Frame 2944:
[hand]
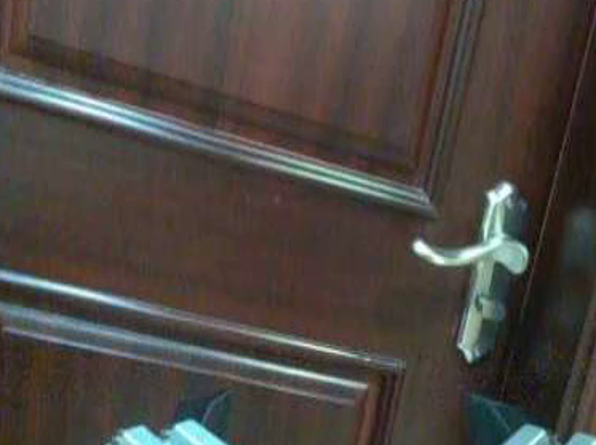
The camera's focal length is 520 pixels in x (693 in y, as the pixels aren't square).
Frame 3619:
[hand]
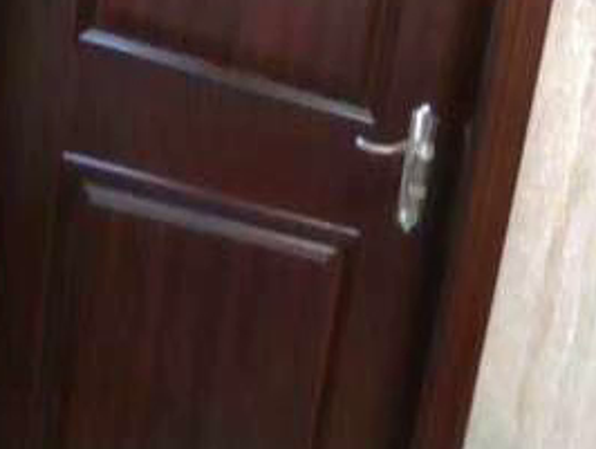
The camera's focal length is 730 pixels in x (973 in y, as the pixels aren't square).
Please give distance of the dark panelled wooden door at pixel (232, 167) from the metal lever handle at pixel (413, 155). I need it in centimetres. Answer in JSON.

{"result_cm": 28.2}

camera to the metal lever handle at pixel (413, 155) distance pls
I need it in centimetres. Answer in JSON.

{"result_cm": 113.7}

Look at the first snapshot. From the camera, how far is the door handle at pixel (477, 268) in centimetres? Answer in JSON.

{"result_cm": 53.8}

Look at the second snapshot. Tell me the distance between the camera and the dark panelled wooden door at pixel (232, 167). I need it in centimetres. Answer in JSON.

{"result_cm": 115.0}

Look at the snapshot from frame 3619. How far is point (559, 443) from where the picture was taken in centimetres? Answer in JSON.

{"result_cm": 112.6}

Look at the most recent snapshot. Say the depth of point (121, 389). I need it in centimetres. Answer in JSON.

{"result_cm": 120.2}

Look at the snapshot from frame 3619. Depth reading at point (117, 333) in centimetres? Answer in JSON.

{"result_cm": 118.6}

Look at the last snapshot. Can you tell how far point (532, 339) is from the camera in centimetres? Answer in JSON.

{"result_cm": 110.2}

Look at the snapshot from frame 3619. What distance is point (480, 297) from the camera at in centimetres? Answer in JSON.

{"result_cm": 106.1}

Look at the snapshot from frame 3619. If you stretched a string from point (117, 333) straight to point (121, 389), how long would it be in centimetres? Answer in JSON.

{"result_cm": 7.2}

